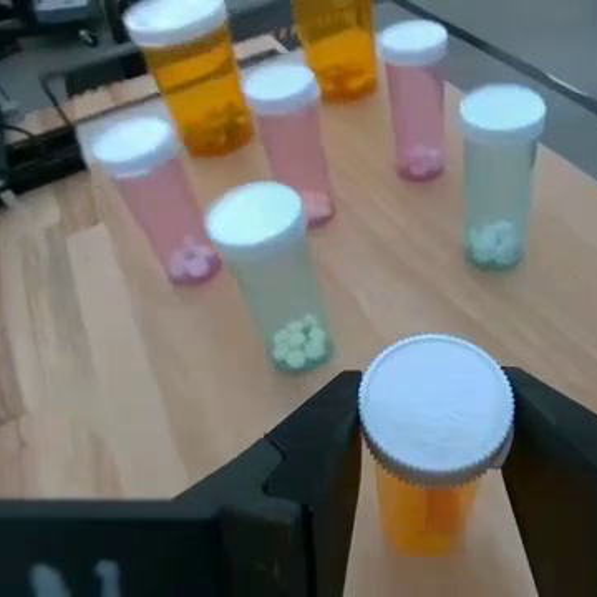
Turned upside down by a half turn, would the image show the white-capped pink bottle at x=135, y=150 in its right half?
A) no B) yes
B
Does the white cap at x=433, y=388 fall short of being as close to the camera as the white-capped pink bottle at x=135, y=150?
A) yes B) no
B
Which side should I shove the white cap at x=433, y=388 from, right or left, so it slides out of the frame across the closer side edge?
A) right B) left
B
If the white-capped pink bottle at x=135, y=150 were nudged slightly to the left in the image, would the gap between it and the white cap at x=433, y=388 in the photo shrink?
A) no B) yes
A
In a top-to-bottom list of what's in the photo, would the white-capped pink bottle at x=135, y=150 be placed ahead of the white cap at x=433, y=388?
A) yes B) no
A
